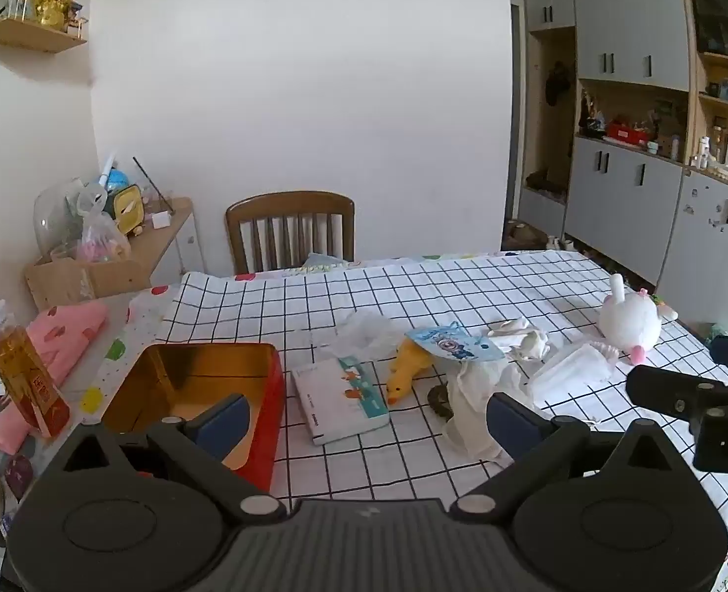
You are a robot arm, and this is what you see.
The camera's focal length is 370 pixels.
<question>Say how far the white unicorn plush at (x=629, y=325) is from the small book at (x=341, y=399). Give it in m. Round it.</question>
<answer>0.42m</answer>
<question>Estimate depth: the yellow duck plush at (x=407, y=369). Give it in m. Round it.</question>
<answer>0.43m</answer>
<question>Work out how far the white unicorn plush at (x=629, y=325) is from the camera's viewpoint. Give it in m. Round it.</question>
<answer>0.43m</answer>
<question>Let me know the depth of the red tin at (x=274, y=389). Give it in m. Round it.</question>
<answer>0.38m</answer>
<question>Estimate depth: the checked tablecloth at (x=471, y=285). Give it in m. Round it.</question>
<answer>0.66m</answer>
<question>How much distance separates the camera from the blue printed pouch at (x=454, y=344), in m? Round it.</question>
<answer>0.43m</answer>
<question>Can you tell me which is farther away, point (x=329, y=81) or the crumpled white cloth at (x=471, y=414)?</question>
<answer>point (x=329, y=81)</answer>
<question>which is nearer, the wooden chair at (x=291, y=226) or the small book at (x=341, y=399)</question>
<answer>the small book</answer>
